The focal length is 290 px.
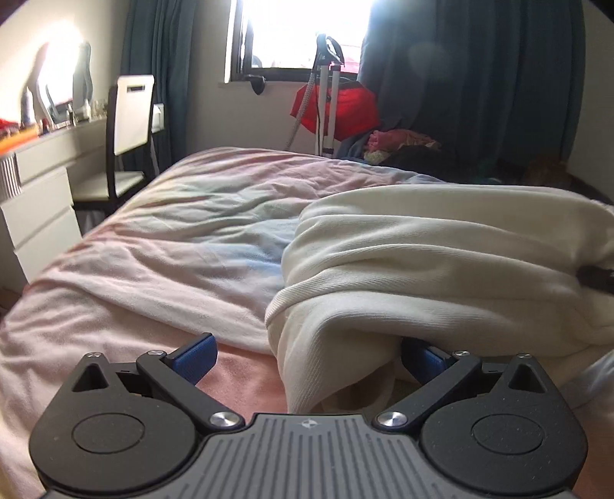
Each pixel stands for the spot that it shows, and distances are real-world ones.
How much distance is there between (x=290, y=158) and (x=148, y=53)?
5.342ft

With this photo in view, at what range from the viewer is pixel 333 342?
113 millimetres

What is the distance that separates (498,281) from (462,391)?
61mm

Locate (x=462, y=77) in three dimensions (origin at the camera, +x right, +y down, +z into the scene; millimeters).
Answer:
(888, -1114, 1232)

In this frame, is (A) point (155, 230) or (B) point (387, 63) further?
(B) point (387, 63)

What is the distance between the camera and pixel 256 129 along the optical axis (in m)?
1.600

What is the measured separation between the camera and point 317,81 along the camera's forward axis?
1065 millimetres

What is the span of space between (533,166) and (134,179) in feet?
7.637

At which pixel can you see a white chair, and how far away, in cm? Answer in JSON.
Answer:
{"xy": [132, 115], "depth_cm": 98.6}

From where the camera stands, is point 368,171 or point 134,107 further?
point 134,107

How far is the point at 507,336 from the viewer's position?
10.4 centimetres

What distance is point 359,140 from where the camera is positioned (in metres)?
1.411

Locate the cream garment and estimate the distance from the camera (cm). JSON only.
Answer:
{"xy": [441, 268], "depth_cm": 12.2}

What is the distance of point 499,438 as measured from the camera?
0.045 metres

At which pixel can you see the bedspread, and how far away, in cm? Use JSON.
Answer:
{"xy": [172, 245], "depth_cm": 31.4}

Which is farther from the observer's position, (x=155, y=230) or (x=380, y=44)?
(x=380, y=44)

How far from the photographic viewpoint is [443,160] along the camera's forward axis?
3.447 ft

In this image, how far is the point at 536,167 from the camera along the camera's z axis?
1.279 m

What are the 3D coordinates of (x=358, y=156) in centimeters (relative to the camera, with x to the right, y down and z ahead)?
(24.6, -58.7, 142.2)

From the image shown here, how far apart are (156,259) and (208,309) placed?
0.106 m
